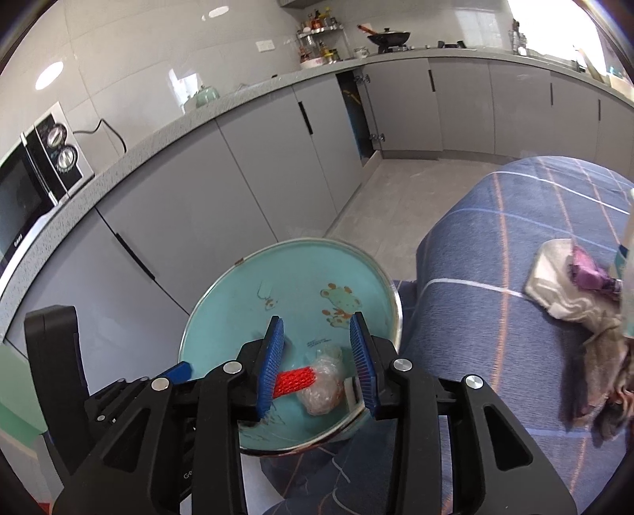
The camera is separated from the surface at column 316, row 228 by 1.079m.
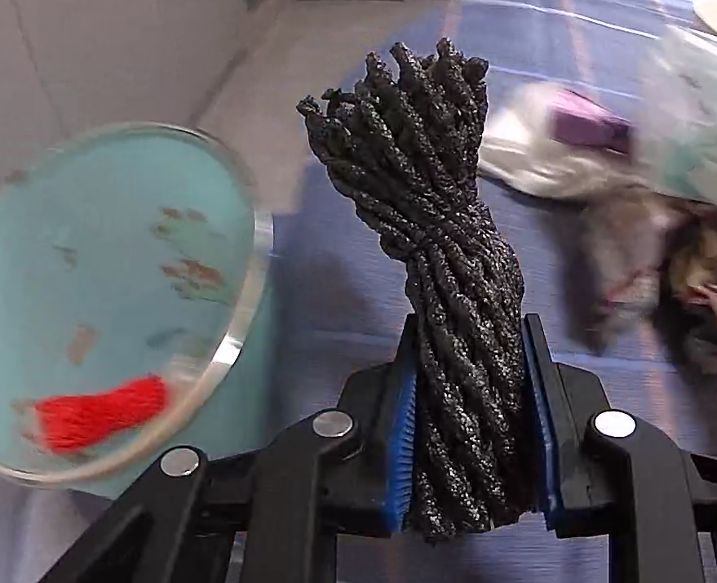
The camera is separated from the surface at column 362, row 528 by 0.074m.
